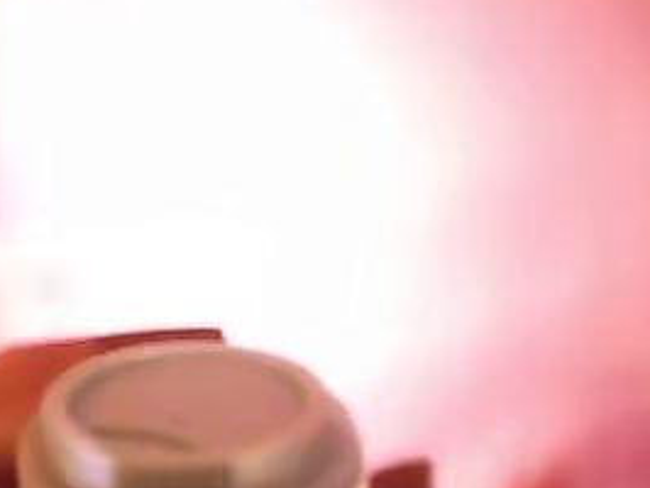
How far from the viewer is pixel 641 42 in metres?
0.16

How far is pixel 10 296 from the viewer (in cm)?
12.9

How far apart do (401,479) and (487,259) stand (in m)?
0.03

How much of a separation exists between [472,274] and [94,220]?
5.1cm

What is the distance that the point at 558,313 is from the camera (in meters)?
0.16

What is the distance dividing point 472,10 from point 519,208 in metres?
0.03

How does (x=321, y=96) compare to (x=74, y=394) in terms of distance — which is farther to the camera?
(x=321, y=96)

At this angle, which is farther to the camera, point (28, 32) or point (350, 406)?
point (350, 406)

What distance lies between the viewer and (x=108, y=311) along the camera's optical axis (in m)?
0.13

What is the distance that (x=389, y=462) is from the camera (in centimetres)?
15.0

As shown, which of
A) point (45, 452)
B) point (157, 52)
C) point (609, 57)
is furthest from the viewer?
point (609, 57)

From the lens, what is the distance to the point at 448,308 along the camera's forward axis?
0.495ft

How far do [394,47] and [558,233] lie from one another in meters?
0.03

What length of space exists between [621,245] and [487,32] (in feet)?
0.12

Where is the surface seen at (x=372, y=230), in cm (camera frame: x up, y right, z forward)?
(0.2, 0.6, 14.5)

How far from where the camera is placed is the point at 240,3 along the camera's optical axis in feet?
0.44

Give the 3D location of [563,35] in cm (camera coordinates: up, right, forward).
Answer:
(2.7, 3.0, 15.2)

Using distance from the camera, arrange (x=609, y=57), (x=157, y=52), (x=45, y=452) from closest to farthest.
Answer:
(x=45, y=452) < (x=157, y=52) < (x=609, y=57)

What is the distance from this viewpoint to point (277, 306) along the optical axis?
5.58 inches

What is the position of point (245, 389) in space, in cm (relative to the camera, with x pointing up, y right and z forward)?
(-1.5, -0.8, 11.5)

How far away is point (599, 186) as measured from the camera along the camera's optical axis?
0.16 m

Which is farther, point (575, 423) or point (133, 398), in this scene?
point (575, 423)
